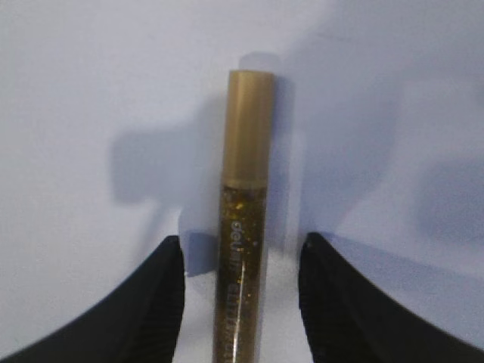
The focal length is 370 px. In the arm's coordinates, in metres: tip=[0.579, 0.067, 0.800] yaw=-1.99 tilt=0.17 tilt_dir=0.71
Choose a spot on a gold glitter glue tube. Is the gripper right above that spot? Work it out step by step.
Gold glitter glue tube: at (251, 88)
Where the gripper would land: (239, 245)
Offset right in the image ~ 0.003 m
Offset up in the image ~ 0.050 m
Image right, in the arm's axes = (cos(yaw), sin(yaw)) = (cos(-1.99), sin(-1.99)) = (-0.407, -0.913)
Image up, in the arm's axes = (-sin(yaw), cos(yaw)) = (0.913, -0.407)
Move = offset right * image right + offset up * image up = 0.003 * (-0.407, -0.913) + 0.050 * (0.913, -0.407) = (0.044, -0.023) m
Target = tip + move = (0.579, 0.067) + (0.044, -0.023) = (0.623, 0.044) m
Length of the move = sqrt(0.044**2 + (-0.023)**2) = 0.050 m
Lined up (within 0.02 m)? 0.050 >= 0.02, so no
